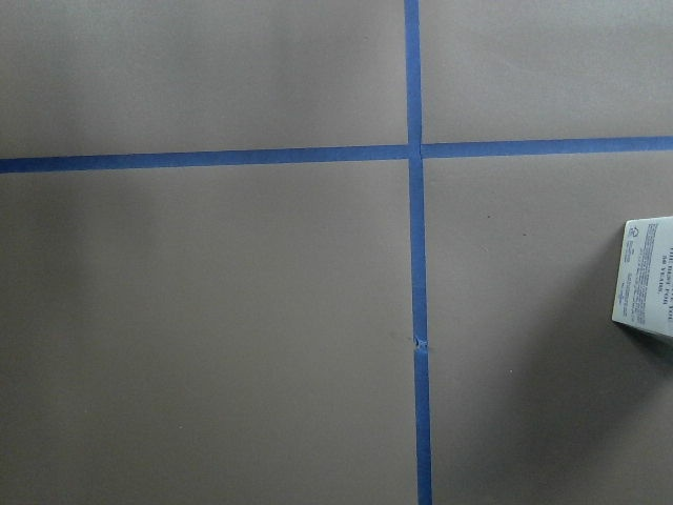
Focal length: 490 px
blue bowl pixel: Not in this picture.
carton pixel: (x=646, y=280)
